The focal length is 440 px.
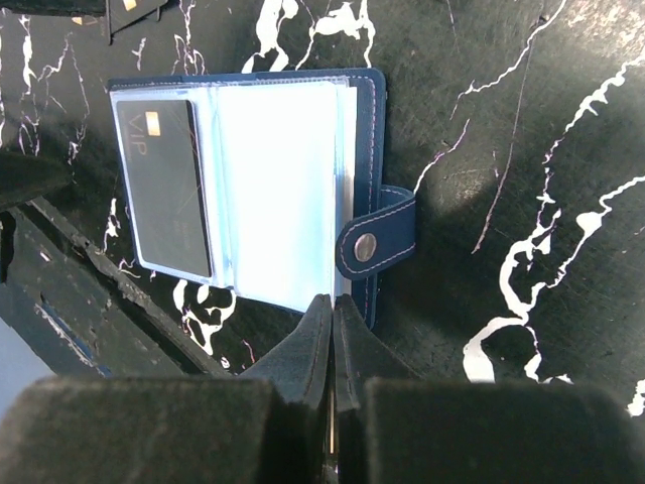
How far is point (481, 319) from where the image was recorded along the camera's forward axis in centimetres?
16.5

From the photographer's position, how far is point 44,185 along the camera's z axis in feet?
0.705

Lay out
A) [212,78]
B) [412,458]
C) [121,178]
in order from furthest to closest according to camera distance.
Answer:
[121,178] → [212,78] → [412,458]

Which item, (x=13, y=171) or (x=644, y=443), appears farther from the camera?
(x=13, y=171)

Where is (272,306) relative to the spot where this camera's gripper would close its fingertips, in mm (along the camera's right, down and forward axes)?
(-28, 12, 71)

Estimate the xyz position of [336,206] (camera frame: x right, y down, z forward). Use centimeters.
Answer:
(0.5, -1.4, 17.0)

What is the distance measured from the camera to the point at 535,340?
15.6cm

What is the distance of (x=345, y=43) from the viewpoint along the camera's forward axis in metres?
0.164

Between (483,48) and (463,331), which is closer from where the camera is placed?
(483,48)

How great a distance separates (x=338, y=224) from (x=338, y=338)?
7.5 cm

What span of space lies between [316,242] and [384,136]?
1.94 inches

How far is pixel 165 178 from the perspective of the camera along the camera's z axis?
21.8 centimetres

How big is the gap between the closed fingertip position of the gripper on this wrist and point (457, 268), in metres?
0.051

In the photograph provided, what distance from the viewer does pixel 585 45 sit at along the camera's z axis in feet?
0.412

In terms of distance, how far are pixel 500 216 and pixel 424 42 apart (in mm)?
65

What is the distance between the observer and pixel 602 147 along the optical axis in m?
0.130

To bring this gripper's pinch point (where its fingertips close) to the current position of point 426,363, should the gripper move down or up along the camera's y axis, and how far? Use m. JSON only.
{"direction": "down", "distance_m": 0.031}

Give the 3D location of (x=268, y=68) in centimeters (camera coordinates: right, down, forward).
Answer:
(-2.2, -7.3, 18.4)

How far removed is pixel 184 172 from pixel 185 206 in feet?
0.054

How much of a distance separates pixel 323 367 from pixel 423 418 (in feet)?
0.182

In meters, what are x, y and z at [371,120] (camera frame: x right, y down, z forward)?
(0.018, -0.044, 0.160)

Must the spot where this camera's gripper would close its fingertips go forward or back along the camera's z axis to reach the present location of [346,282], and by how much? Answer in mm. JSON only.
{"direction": "forward", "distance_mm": 27}

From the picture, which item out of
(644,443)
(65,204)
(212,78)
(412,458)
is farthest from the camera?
(65,204)

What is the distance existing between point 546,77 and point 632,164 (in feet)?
0.121

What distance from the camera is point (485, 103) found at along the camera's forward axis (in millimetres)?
144

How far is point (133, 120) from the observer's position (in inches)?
8.58

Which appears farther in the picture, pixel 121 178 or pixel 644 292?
pixel 121 178
